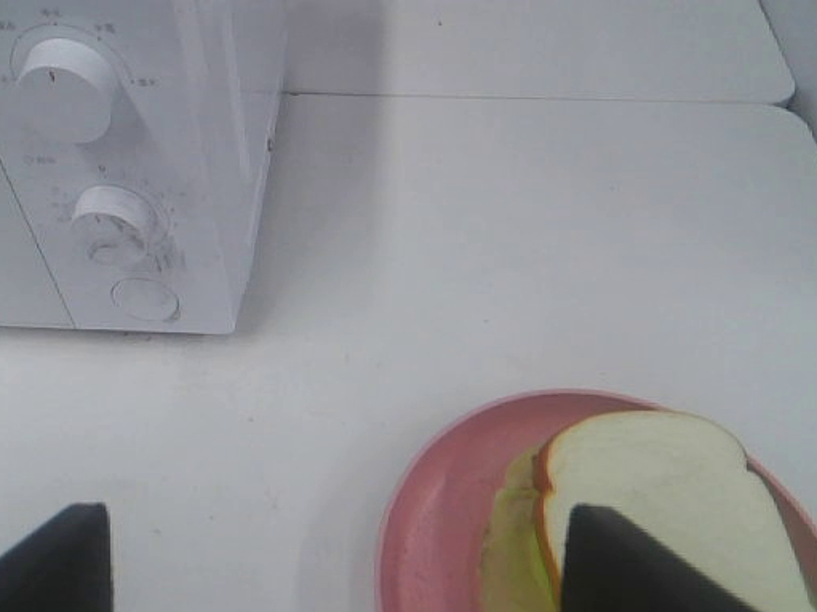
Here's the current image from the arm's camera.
Which way, rightward or leftward in the camera's view, must the round button seen at (69, 83) be slid to knock into the sandwich? -> rightward
Which way, right or left, is the correct direction to pan the camera to centre the round button seen at (69, 83)? -> left
Is the gripper's horizontal pixel coordinate larger or smaller than the sandwich's, when x is measured from the left edge of the camera image? -> smaller
